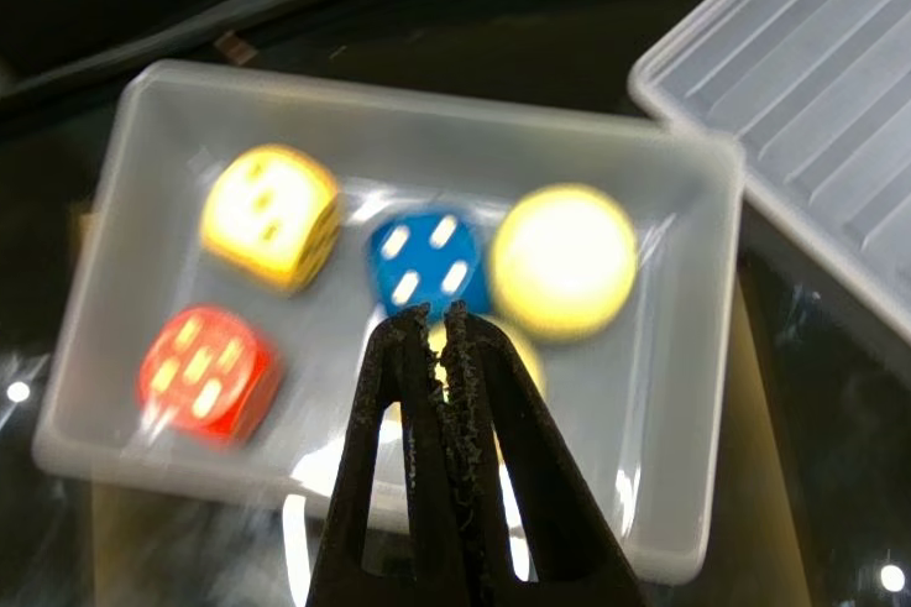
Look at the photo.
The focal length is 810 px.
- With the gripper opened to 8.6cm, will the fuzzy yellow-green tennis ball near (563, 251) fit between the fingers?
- yes
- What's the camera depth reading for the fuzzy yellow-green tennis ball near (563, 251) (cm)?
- ~33.3cm
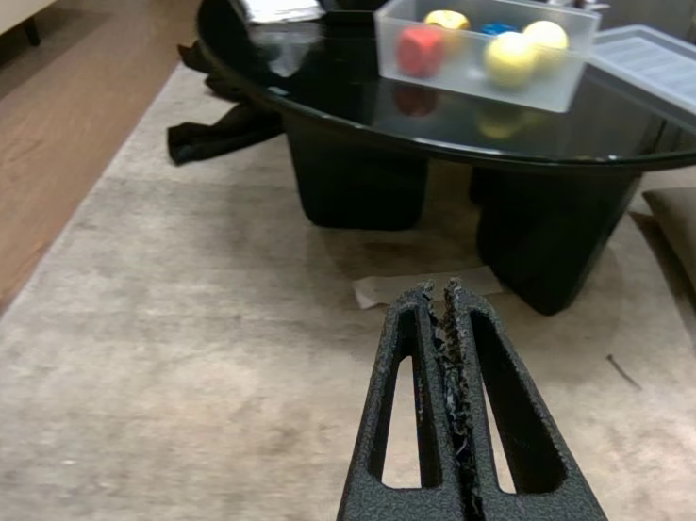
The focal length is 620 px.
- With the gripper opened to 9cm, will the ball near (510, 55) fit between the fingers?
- yes
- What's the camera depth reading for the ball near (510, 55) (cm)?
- ~71.5cm
